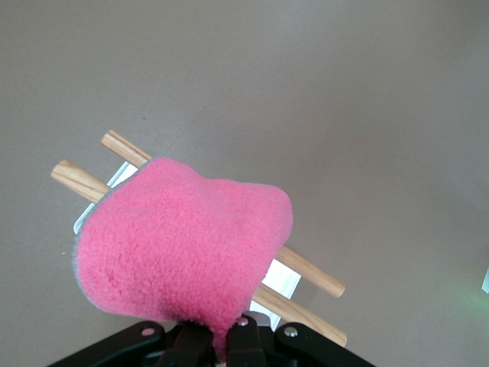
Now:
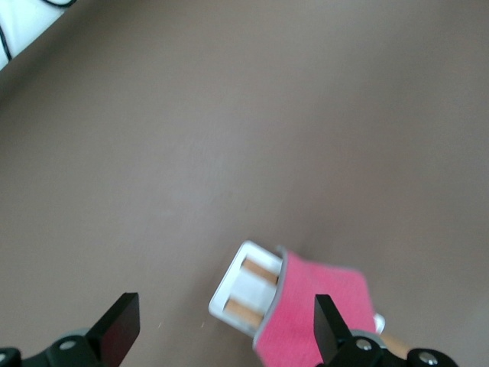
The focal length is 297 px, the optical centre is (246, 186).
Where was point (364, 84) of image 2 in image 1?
[299, 12]
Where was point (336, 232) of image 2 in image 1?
[255, 157]
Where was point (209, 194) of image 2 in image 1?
[98, 92]
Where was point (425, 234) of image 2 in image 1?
[357, 173]
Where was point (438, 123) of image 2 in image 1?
[374, 65]
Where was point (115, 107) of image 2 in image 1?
out of view
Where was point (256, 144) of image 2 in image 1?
[166, 47]
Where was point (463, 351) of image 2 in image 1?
[390, 303]
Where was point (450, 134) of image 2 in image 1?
[386, 78]
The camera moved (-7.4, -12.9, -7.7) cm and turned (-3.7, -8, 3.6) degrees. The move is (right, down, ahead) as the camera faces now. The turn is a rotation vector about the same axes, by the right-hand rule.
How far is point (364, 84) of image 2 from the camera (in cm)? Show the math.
Same point in image 1: (299, 12)
Lens distortion: small
Corrected for the turn = (299, 12) rotated by (3.7, 8, -3.6) degrees = (334, -26)
Parallax in y = -26 - 84 = -110 px
Pixels from centre = -26 - 186 = -212 px
Depth = (focal length × move down - pixels from centre × move ahead) / parallax = (297 × (-12.9) - (-212) × (-7.7)) / (-110) = (-3831.3 - 1632.4) / (-110) = -5463.7 / (-110) = 49.7 cm
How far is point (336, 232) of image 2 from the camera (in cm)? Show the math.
Same point in image 1: (255, 157)
Lens distortion: small
Corrected for the turn = (255, 157) rotated by (3.7, 8, -3.6) degrees = (295, 135)
Parallax in y = 135 - 232 = -97 px
Pixels from centre = 135 - 186 = -51 px
Depth = (focal length × move down - pixels from centre × move ahead) / parallax = (297 × (-12.9) - (-51) × (-7.7)) / (-97) = (-3831.3 - 392.7) / (-97) = -4224 / (-97) = 43.5 cm
